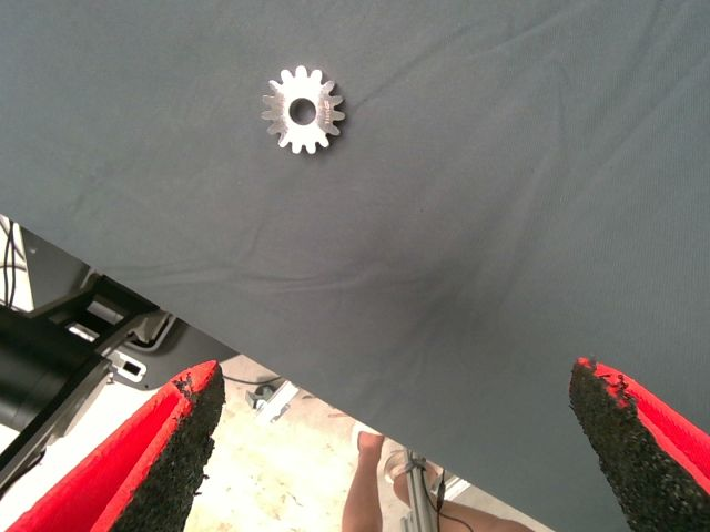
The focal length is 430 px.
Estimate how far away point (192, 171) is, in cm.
29.3
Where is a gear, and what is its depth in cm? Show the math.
Pixel: (302, 85)
Edge pixels: (274, 134), (335, 83)
Size in the image = sqrt((335 - 274)^2 + (134 - 83)^2) = 80 px
Physical size: about 5.1 cm
Distance = focal length * physical size / size in the image = 430 * 5.1 / 80 = 27.4 cm
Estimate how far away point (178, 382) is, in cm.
8.4
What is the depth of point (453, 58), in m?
0.265
